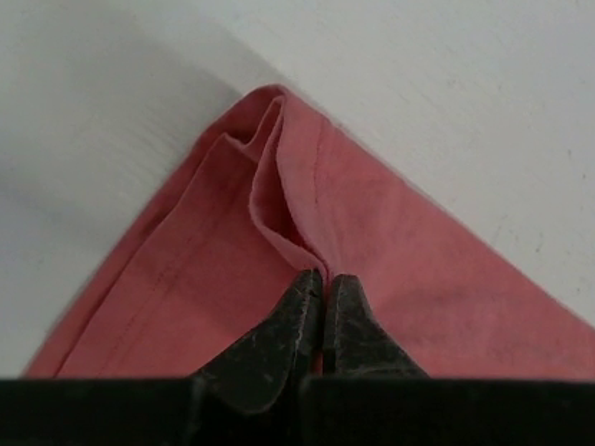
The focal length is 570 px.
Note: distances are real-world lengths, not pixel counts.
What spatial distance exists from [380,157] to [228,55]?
86mm

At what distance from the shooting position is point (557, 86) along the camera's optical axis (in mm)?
312

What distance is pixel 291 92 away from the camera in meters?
0.25

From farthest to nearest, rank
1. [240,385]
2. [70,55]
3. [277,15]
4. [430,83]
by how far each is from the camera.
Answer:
[430,83] > [277,15] > [70,55] > [240,385]

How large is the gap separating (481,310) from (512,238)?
0.148 ft

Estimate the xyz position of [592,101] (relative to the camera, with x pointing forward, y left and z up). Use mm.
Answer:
(322, -177, 73)

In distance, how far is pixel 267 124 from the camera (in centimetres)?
24.3

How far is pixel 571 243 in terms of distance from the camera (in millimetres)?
324

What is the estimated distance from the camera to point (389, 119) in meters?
0.28

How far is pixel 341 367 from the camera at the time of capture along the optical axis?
0.275 ft

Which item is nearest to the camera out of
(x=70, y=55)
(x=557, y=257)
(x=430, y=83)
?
(x=70, y=55)

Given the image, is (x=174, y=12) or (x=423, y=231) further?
(x=423, y=231)

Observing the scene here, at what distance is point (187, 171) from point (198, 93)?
33mm

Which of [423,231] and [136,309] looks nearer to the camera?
[136,309]

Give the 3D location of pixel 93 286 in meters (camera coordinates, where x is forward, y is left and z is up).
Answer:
(0.233, 0.081, -0.025)

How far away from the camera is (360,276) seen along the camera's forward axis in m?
0.27

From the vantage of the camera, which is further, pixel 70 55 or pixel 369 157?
pixel 369 157

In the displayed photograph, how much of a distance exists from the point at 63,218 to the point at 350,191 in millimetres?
122

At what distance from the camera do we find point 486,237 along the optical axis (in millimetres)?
302

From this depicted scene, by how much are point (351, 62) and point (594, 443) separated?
25.1 centimetres

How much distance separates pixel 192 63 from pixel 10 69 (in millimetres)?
67

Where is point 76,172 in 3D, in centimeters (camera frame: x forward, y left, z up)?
(22.9, 8.6, 2.0)

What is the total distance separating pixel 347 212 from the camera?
26.2cm
